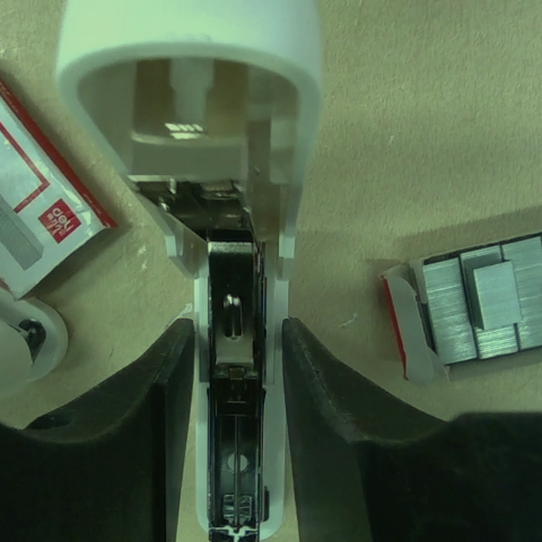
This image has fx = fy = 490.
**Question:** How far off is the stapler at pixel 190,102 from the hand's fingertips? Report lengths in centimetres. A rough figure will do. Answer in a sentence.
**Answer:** The gap between the jaw tips and the stapler at pixel 190,102 is about 10 cm.

